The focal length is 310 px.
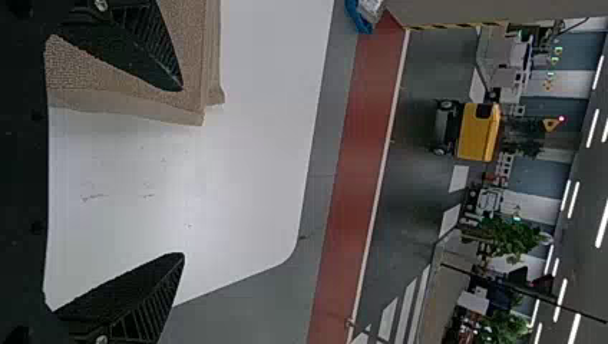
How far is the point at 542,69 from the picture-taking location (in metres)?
10.780

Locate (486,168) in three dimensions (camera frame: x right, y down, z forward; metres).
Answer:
(5.549, -0.071, 9.639)

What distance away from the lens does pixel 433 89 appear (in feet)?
12.717

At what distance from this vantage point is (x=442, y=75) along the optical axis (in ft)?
13.374

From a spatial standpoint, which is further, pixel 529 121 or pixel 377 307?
pixel 529 121

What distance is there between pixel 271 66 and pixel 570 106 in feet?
45.544

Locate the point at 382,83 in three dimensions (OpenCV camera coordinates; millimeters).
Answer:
(616, -729, 2607)

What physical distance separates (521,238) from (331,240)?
717.4 cm

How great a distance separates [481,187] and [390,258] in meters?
5.891

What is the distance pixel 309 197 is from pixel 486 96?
23.200ft

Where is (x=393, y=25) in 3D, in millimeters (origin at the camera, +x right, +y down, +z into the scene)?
(709, -1216, 2584)

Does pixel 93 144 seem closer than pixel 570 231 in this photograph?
Yes

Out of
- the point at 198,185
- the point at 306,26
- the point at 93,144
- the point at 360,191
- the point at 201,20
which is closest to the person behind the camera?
the point at 93,144

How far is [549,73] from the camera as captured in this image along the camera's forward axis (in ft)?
35.520

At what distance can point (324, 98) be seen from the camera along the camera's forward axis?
1953 mm

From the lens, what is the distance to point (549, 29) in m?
8.911

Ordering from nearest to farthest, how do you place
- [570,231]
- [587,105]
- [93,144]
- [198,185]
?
[93,144]
[198,185]
[570,231]
[587,105]

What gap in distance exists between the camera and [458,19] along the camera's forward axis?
2.319m

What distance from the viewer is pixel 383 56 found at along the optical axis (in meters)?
2.526

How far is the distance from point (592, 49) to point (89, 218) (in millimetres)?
13954

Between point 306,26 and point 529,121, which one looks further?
point 529,121

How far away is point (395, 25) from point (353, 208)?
158.1 cm

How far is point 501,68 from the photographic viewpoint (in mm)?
6562
